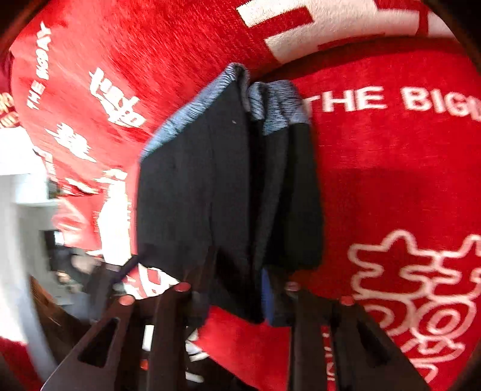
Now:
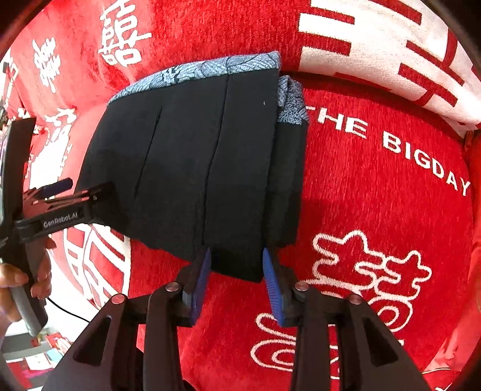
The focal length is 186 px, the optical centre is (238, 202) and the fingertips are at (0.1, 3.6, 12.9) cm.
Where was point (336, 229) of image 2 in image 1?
[373, 234]
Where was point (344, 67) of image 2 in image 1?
[319, 36]
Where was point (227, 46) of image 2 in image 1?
[202, 77]
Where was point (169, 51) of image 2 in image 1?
[161, 104]
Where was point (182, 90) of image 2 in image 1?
[182, 138]
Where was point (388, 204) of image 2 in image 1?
[432, 183]
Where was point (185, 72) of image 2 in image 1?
[180, 120]
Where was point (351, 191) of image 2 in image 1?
[383, 183]
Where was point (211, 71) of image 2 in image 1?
[195, 112]
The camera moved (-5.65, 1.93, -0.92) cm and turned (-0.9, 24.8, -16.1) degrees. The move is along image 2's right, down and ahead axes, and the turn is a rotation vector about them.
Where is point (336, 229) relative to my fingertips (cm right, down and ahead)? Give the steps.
Match in image 1: (373, 234)
Lens distortion: too large to triangulate
Estimated depth ~ 16.3 cm
Right of the camera ~ 9.6 cm
Down from the camera ~ 2.6 cm
Offset = (right, down, depth) - fingertips = (9.6, 2.6, 16.3) - (0.1, 3.6, 12.9) = (9.5, -1.0, 3.4) cm
Between the fingers? no
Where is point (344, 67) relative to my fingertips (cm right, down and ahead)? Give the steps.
Match in image 1: (319, 36)
Lens distortion: large, but it mostly cancels out here
Without the rotation = (319, 36) rotated by (0.9, -24.8, 16.1) degrees = (273, 67)
Shift in x = 273 - 344 = -71 px
Pixels from centre = 273 - 238 = 35 px
Depth = (focal length * move right - pixels from centre * move ahead) / shift = (186 * (-5.65) - 35 * (-0.92)) / (-71) = (-1050.9 - (-32.2)) / (-71) = -1018.7 / (-71) = 14.3 cm
Right of the camera ~ 12.1 cm
Down from the camera ~ -15.4 cm
Offset = (right, down, depth) - fingertips = (12.1, -15.4, 14.3) - (0.1, 3.6, 12.9) = (12.0, -19.0, 1.4) cm
Between the fingers? no
